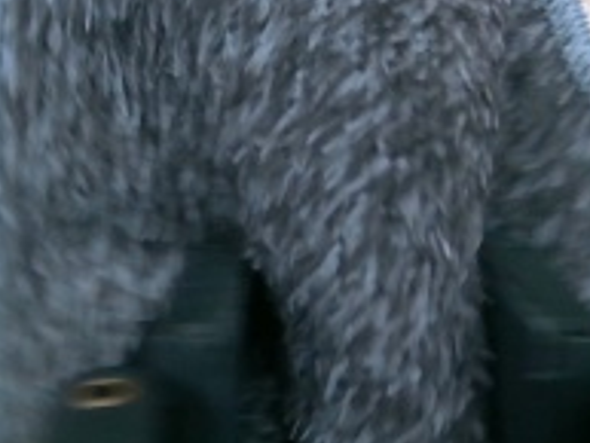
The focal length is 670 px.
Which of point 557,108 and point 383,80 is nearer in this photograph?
point 383,80

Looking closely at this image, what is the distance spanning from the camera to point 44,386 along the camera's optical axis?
3.55 inches

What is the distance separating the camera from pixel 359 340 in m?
0.08

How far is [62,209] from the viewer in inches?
3.46

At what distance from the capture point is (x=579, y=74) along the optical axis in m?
0.10

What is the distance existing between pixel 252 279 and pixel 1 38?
44 millimetres

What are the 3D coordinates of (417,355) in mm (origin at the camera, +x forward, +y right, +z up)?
(76, 14, -15)

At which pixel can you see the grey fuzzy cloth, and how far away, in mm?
(340, 102), 78 mm

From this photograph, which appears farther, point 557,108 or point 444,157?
point 557,108

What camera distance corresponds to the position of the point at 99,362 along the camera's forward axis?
0.09m

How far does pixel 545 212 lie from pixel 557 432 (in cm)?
3.7

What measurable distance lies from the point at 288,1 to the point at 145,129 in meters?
0.02

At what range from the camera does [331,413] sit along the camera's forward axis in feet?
0.26

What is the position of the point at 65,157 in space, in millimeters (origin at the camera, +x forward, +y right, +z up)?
(87, -30, 8)

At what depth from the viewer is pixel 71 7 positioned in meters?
0.09

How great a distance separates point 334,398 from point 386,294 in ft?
0.04

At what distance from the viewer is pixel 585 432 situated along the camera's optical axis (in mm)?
72
